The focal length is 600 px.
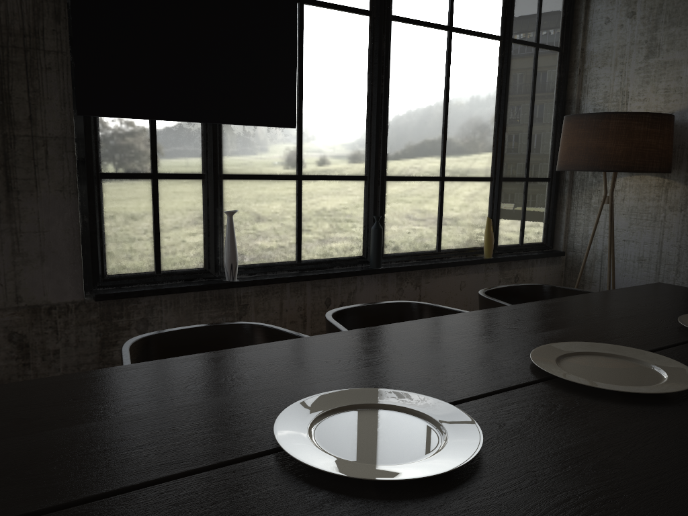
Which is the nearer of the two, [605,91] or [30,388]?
[30,388]

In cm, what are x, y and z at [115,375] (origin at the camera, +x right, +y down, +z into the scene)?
(-73, 31, 190)

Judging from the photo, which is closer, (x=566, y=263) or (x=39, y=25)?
(x=39, y=25)

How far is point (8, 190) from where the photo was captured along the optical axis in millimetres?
2789

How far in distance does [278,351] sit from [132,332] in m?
1.37

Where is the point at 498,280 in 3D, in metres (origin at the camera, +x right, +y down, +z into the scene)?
(1.23, 0.03, 4.72)

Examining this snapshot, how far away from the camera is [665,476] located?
1.35m

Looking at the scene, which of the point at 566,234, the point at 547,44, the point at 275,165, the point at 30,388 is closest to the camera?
the point at 30,388

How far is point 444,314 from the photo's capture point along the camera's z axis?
299cm

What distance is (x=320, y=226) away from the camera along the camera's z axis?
152 inches

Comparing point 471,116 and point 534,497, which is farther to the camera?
point 471,116

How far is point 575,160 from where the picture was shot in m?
4.08

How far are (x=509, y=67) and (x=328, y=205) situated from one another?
1859 mm

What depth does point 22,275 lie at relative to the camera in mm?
2880

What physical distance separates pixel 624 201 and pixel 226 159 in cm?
310

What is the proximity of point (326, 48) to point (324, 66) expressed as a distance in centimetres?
11

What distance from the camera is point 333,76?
3.73 metres

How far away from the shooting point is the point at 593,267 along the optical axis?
16.1 feet

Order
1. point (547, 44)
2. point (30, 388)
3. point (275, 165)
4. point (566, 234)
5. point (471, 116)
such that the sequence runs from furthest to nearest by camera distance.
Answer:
point (566, 234) > point (547, 44) > point (471, 116) > point (275, 165) > point (30, 388)

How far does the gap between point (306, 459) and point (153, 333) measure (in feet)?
4.24

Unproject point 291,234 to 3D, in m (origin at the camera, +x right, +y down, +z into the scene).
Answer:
(-0.33, -0.27, 3.76)

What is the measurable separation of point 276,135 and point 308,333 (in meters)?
1.25

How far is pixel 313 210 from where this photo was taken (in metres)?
3.82
